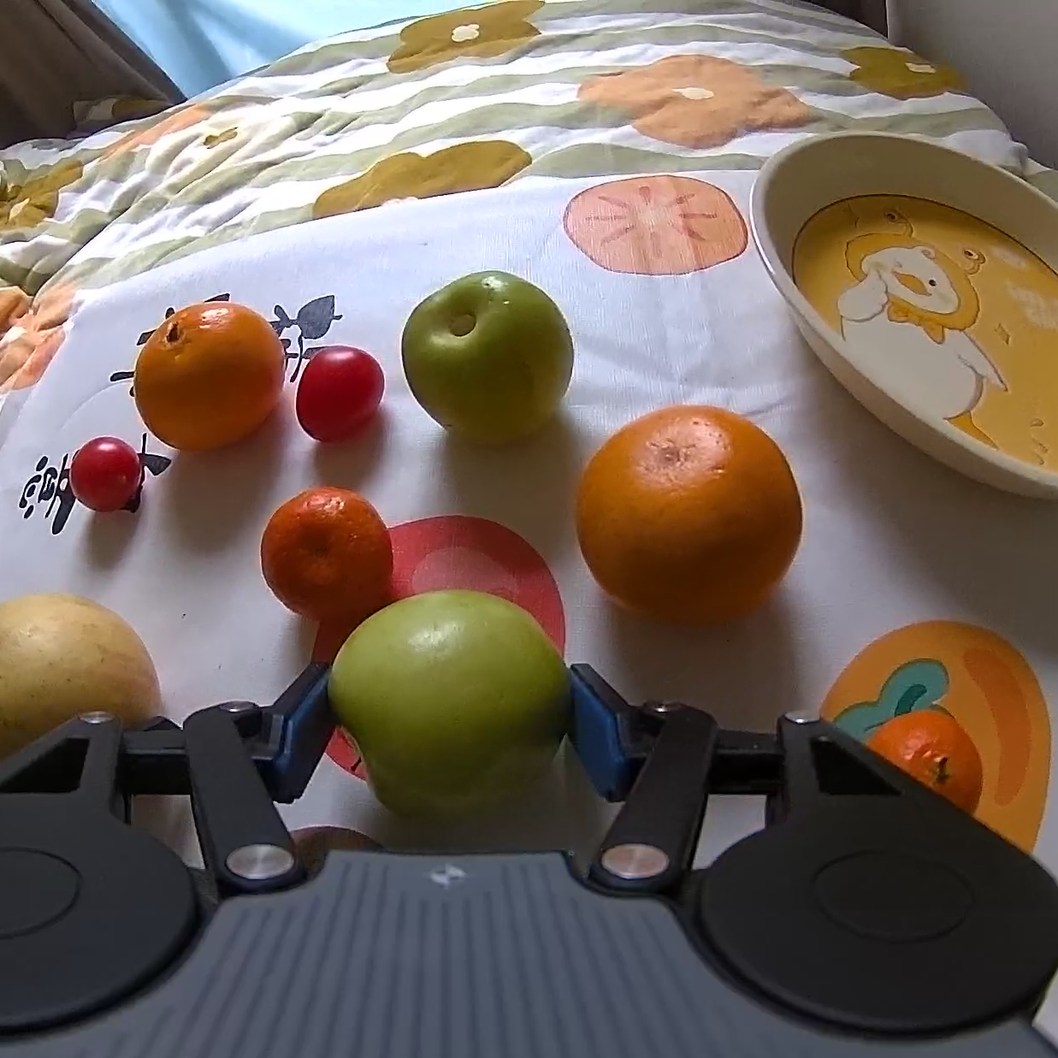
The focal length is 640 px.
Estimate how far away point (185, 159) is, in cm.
83.5
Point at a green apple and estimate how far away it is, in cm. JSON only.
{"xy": [486, 345], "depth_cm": 17.7}
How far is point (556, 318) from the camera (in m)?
0.184
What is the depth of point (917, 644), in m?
0.143
